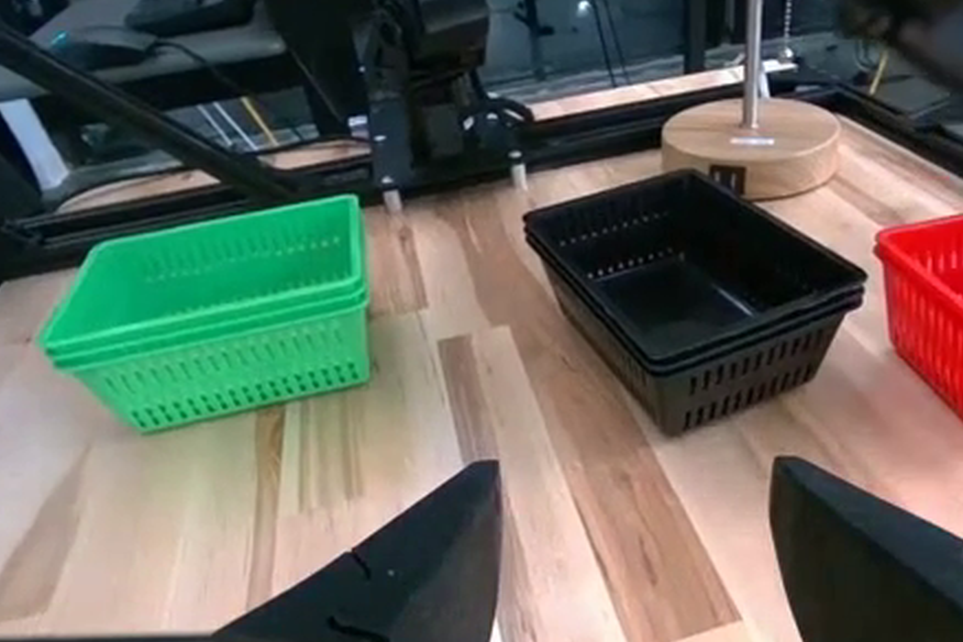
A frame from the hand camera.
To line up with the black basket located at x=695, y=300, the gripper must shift right.
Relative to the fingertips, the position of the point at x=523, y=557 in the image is lower.
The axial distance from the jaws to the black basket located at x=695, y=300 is 0.31 meters.
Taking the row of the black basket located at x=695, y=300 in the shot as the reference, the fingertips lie below it.
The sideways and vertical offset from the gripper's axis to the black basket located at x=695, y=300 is 0.06 meters right and 0.05 meters down.
